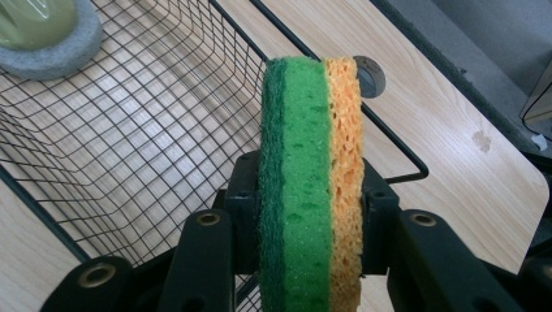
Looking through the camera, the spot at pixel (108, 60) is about 0.229m away.
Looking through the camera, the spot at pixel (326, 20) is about 0.303m away.
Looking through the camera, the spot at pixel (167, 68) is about 0.239m away.
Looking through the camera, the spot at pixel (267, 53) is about 0.273m away.
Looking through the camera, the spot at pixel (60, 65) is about 0.203m away.
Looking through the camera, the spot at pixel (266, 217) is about 0.073m away.
